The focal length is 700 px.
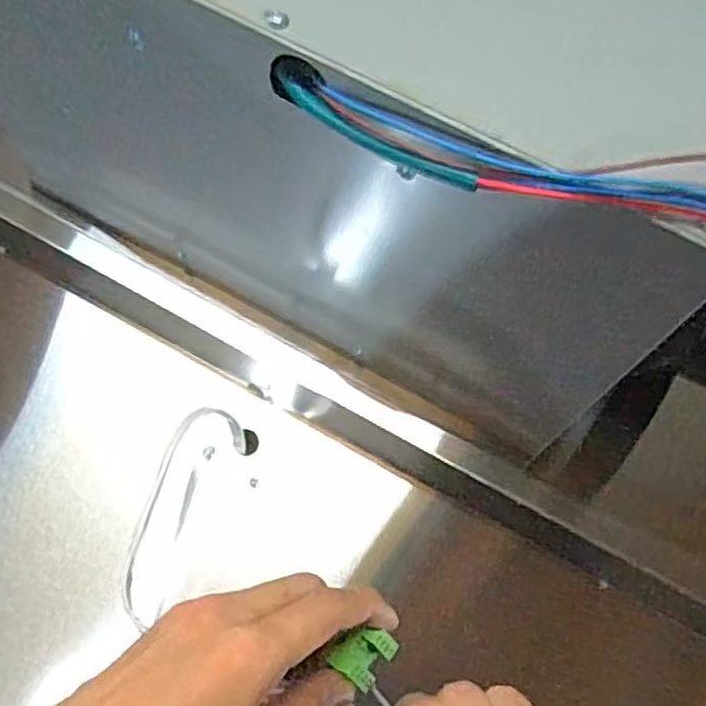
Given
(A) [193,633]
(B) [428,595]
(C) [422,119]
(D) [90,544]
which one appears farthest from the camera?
(B) [428,595]

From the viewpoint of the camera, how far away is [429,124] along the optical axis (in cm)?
29.6

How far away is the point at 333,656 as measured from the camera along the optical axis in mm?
310

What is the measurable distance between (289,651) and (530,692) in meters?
0.348

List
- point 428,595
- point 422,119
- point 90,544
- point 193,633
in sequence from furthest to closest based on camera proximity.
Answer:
point 428,595 → point 90,544 → point 422,119 → point 193,633

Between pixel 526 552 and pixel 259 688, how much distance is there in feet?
1.099

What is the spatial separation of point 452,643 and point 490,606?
1.65 inches

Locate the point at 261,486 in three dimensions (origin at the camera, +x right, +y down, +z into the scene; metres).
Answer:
(-0.067, 0.098, 0.495)

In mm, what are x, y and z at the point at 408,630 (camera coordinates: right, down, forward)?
(44, 218, 529)

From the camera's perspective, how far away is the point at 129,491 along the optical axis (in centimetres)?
49.3

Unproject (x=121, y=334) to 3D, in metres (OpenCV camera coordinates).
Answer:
(-0.173, -0.013, 0.516)

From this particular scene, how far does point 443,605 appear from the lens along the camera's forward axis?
0.535 meters

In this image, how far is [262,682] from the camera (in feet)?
0.828

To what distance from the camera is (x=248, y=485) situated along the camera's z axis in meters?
0.491

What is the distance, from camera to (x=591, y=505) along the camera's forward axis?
528 millimetres

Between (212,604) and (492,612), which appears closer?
(212,604)

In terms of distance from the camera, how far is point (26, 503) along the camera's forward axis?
0.496 metres

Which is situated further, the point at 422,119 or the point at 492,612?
the point at 492,612

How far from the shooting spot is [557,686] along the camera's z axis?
0.529 metres

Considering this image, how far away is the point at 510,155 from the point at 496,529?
1.094 ft

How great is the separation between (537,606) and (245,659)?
13.81 inches

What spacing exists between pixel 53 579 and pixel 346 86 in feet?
1.268
